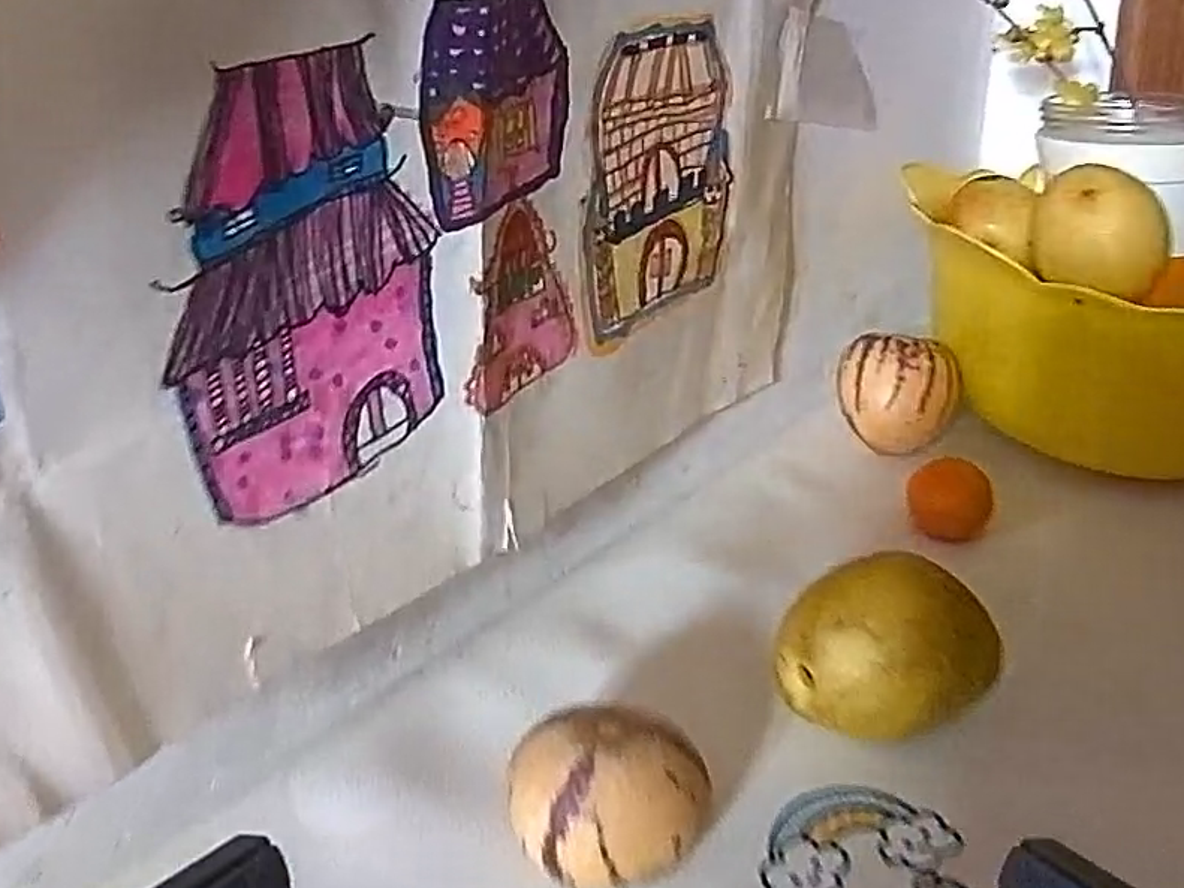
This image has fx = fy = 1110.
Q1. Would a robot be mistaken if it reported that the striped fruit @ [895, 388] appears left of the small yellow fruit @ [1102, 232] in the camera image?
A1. no

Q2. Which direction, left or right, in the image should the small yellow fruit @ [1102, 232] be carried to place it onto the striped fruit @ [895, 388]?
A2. left

